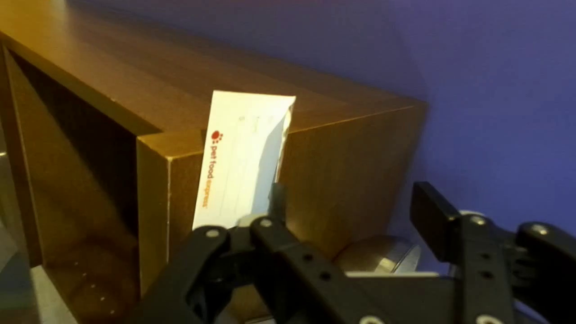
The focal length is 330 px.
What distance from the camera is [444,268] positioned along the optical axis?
521mm

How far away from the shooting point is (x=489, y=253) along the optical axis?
0.10 metres

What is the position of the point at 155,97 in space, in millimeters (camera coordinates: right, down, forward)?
(-106, -52, 259)

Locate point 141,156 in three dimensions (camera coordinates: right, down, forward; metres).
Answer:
(-0.084, -0.004, 0.186)

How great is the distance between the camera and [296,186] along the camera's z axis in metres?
0.28

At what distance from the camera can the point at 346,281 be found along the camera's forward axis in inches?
3.30

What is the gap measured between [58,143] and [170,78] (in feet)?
0.93

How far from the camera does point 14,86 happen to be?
1.367 ft

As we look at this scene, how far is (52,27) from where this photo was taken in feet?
1.45

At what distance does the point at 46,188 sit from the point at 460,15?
0.64m

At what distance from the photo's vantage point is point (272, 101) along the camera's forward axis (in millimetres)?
206

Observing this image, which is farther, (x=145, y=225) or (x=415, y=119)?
(x=415, y=119)

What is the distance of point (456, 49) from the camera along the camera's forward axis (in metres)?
0.45

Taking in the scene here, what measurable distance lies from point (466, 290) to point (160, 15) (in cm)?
88.9

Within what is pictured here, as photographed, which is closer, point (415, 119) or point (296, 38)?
point (415, 119)

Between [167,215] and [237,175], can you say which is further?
[237,175]

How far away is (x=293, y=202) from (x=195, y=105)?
0.371ft

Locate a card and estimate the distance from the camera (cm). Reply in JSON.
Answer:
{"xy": [238, 158], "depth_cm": 20.3}
